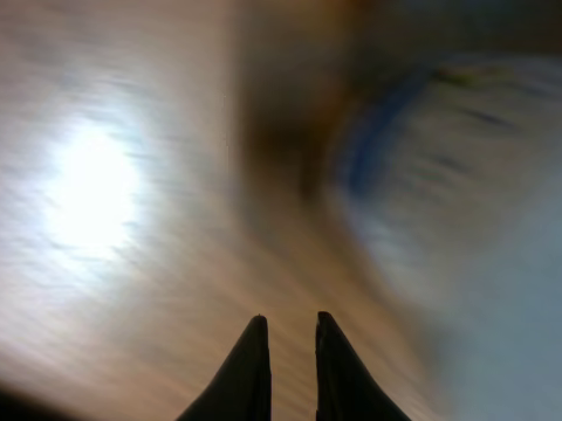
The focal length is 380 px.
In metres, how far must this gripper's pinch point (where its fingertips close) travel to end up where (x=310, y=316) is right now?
0.059

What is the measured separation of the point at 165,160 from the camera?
0.390 feet

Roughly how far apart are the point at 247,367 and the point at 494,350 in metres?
0.152

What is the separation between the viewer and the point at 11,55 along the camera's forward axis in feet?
0.334

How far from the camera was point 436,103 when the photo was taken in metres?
0.122

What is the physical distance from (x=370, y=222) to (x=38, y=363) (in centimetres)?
13.6

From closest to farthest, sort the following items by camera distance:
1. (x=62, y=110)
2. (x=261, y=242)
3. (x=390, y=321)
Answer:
(x=62, y=110)
(x=261, y=242)
(x=390, y=321)

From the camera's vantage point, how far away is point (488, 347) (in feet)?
0.570

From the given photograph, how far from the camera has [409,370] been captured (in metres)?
0.173

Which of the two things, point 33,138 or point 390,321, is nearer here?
point 33,138

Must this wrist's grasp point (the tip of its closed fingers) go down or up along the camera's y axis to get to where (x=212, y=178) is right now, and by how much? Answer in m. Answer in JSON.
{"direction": "up", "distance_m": 0.045}

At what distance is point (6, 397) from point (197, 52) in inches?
5.98

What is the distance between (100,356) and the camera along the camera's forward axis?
0.484ft

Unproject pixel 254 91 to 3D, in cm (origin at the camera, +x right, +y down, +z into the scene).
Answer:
(-0.8, -3.6, 11.4)

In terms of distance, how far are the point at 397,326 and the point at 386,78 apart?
10.2 cm

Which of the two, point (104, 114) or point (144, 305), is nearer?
point (104, 114)

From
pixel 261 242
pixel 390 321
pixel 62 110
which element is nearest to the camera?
pixel 62 110

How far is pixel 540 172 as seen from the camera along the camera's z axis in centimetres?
13.7

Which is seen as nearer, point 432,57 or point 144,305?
point 432,57

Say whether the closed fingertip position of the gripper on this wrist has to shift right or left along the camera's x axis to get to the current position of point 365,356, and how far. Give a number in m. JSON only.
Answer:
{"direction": "right", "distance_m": 0.036}

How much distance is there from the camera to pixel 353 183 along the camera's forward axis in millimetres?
130

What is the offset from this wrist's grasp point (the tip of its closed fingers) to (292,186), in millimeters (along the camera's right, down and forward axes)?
(3, -42, 33)

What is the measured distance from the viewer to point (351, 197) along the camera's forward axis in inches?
5.21

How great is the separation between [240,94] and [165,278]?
0.230 feet

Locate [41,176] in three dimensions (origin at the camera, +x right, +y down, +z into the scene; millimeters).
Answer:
(-73, -11, 116)

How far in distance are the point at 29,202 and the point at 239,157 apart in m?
0.067

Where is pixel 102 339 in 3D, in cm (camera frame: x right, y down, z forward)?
(-6.8, 4.9, 14.5)
